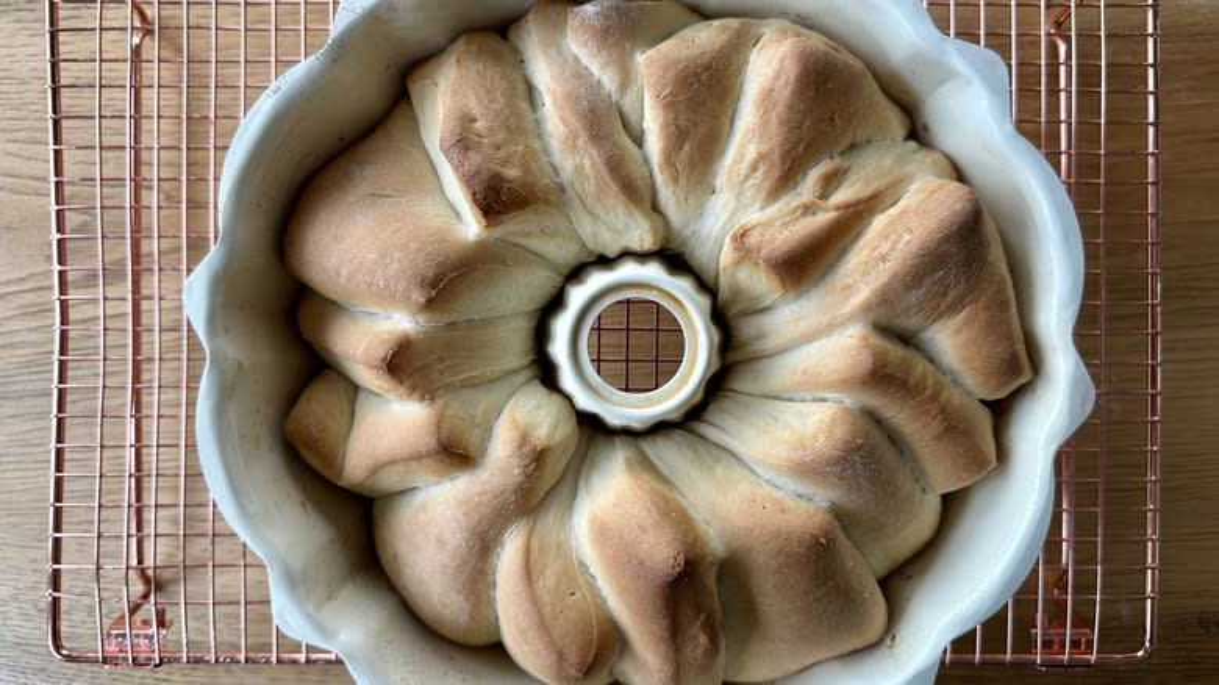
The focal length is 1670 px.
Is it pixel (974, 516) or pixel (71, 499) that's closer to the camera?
Pixel (974, 516)
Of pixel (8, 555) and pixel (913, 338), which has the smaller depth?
Pixel (913, 338)
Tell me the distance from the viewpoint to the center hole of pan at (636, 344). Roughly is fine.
488 mm
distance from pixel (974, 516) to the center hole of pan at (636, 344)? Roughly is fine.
121 mm
